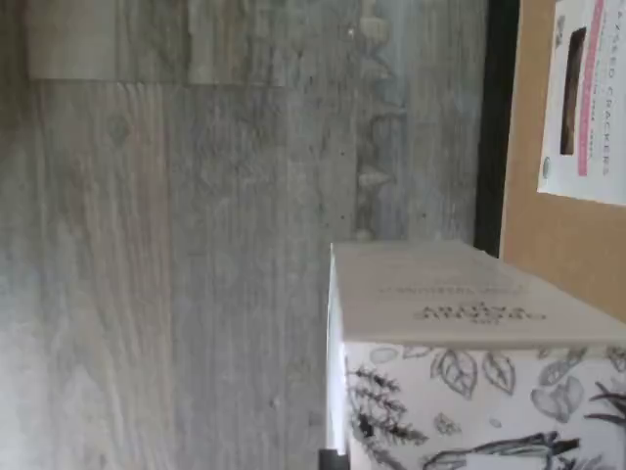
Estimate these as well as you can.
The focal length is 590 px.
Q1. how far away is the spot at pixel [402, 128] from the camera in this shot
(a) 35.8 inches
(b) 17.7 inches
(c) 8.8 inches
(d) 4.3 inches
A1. b

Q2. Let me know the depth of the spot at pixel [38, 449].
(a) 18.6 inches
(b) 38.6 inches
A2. a

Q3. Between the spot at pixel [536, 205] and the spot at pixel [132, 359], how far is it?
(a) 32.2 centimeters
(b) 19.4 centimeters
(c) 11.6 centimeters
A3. a

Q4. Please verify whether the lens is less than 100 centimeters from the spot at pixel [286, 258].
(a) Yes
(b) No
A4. a

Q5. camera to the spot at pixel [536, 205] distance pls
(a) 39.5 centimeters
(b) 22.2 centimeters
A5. a

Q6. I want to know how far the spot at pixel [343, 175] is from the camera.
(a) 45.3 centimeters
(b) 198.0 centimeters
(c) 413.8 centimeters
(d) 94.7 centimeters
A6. a

